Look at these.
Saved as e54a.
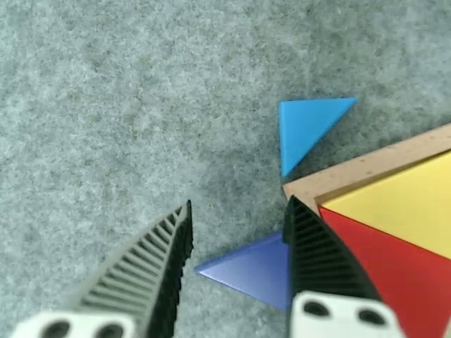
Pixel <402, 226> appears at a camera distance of 13.6 centimeters.
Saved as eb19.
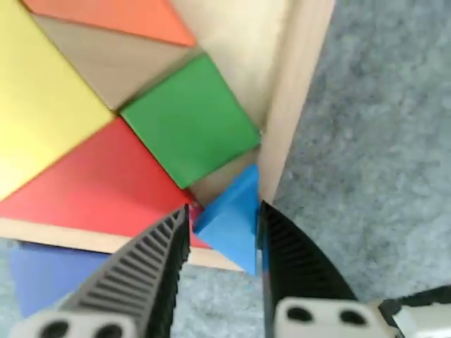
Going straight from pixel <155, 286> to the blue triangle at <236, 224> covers 4.5 centimeters.
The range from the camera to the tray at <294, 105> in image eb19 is 11.6 centimeters.
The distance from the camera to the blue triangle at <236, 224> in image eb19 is 12.3 centimeters.
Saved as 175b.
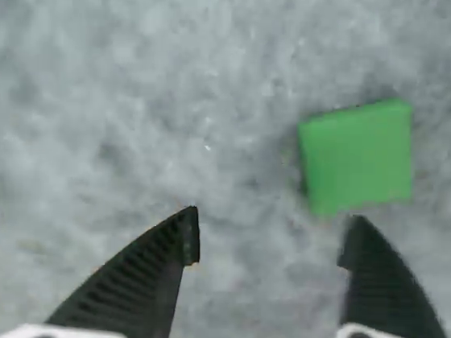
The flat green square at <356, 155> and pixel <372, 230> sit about 2.8 centimeters from each other.
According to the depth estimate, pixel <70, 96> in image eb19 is 10.8 centimeters from the camera.
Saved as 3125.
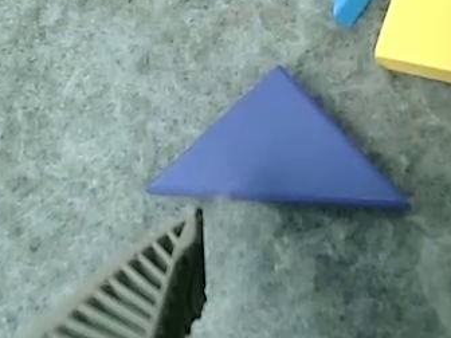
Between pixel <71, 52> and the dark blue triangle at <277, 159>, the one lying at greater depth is pixel <71, 52>.
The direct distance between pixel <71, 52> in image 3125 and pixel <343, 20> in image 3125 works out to 8.7 centimeters.
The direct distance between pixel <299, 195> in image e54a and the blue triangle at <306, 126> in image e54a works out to 3.1 centimeters.
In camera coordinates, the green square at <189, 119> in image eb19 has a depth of 11.3 centimeters.
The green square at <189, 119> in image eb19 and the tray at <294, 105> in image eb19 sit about 3.8 centimeters from each other.
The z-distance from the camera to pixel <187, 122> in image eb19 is 11.3 centimeters.
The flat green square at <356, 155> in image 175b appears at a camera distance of 13.0 centimeters.
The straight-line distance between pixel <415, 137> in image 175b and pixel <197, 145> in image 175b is 8.3 centimeters.
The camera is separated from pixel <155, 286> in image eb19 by 8.5 centimeters.
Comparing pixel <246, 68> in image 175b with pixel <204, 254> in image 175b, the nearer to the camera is pixel <246, 68> in image 175b.
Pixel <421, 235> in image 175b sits 15.6 centimeters from the camera.
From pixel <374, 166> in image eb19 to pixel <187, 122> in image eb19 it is 8.0 centimeters.
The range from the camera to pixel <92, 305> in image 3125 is 10.2 centimeters.
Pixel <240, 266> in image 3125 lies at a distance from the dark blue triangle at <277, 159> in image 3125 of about 3.0 centimeters.
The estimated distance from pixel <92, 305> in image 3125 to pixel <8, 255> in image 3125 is 9.3 centimeters.
